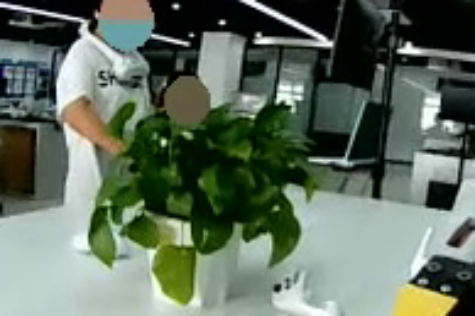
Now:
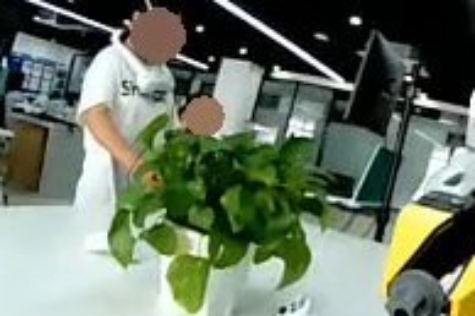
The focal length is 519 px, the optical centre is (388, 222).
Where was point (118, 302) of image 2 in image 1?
[112, 302]
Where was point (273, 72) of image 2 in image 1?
[255, 39]
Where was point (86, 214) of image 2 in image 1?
[75, 213]
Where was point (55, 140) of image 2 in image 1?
[43, 140]
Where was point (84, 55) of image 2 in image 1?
[63, 50]
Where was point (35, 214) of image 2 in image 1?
[22, 223]
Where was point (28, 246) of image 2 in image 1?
[18, 256]
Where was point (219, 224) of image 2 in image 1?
[199, 208]
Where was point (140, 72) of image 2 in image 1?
[116, 60]
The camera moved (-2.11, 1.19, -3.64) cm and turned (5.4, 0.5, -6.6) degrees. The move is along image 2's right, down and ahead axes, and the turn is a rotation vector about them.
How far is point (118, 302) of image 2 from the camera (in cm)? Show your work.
Same point in image 1: (112, 302)
Lens distortion: too large to triangulate
Depth ≈ 70.4 cm
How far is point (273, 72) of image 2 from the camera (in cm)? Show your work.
Same point in image 1: (255, 39)
Lens distortion: too large to triangulate
Depth ≈ 600.7 cm
